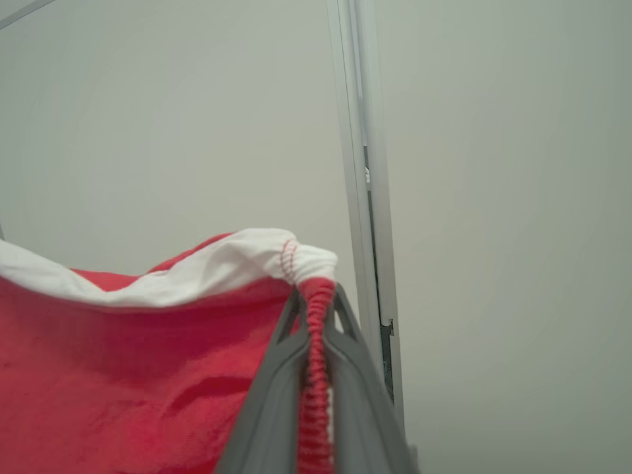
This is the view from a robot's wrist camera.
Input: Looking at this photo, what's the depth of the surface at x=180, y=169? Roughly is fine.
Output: 68 centimetres.
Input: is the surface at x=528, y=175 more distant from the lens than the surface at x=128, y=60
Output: No.
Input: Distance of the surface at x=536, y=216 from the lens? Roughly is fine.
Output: 50 centimetres.
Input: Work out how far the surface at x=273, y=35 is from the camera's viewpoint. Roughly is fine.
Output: 60 centimetres.
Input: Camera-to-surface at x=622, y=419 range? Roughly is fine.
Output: 49 centimetres.
